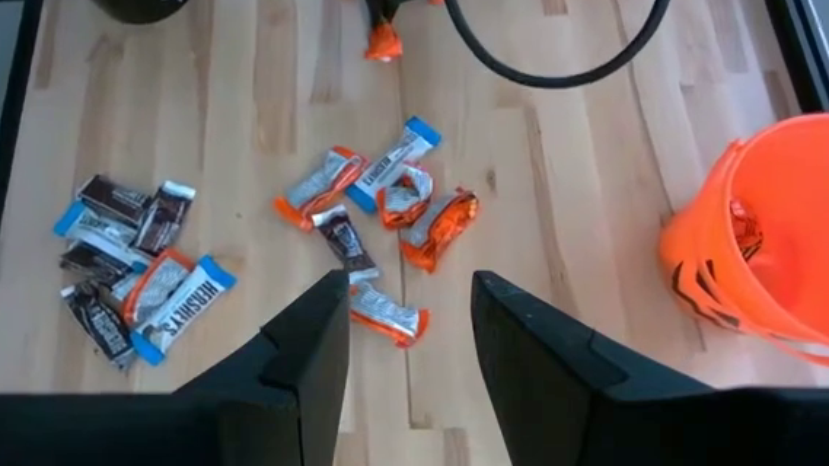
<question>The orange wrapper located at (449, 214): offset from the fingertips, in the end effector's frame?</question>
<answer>right 4.7 cm; down 7.6 cm; forward 26.3 cm</answer>
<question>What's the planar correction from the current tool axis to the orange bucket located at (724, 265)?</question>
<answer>right 19.9 cm; down 7.1 cm</answer>
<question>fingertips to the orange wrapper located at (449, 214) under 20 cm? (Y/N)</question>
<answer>N</answer>
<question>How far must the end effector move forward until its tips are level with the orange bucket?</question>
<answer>approximately 16.0 cm</answer>
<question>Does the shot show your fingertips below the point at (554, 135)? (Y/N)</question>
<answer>Y</answer>
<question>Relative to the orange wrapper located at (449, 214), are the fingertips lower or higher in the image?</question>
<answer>lower</answer>
